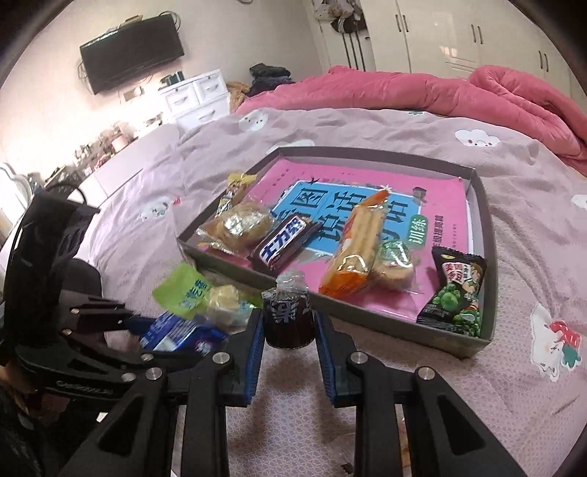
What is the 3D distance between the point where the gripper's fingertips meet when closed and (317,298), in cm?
2.8

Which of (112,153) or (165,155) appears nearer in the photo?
(165,155)

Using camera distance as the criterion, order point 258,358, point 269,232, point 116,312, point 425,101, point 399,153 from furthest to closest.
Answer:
point 425,101 → point 399,153 → point 269,232 → point 116,312 → point 258,358

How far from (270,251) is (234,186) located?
11.7 cm

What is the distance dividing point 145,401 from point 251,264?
0.169 m

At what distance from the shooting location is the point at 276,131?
463mm

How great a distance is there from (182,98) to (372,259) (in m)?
1.630

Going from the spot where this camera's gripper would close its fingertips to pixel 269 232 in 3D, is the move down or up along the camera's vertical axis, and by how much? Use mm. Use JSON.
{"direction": "up", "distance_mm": 62}

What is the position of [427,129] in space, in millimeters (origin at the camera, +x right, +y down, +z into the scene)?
(247, -231, 305)

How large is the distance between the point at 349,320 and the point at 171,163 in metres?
0.551

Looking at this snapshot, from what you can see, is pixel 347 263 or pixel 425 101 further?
pixel 425 101

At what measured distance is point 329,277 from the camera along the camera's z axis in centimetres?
15.8

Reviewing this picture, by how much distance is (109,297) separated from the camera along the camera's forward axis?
0.818 feet

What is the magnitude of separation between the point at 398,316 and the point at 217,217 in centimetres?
20.1

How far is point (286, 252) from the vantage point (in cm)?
20.2

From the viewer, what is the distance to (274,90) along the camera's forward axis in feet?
2.384

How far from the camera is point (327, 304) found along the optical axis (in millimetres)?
151

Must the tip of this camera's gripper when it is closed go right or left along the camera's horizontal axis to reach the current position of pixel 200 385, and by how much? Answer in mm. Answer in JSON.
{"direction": "left", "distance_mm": 31}

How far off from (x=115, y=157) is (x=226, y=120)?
0.928 meters

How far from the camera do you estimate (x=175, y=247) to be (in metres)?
0.265

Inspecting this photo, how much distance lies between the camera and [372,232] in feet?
0.531

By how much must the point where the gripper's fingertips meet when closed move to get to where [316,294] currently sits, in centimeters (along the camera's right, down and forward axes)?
(1.6, -1.2, 1.7)

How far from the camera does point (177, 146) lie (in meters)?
0.523

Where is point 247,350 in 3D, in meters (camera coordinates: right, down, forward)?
(-0.018, 0.038, 0.085)

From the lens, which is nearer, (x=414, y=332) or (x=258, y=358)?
(x=258, y=358)

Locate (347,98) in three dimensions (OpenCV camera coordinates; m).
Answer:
(0.171, -0.477, 0.542)

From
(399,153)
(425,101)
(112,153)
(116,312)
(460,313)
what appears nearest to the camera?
(460,313)
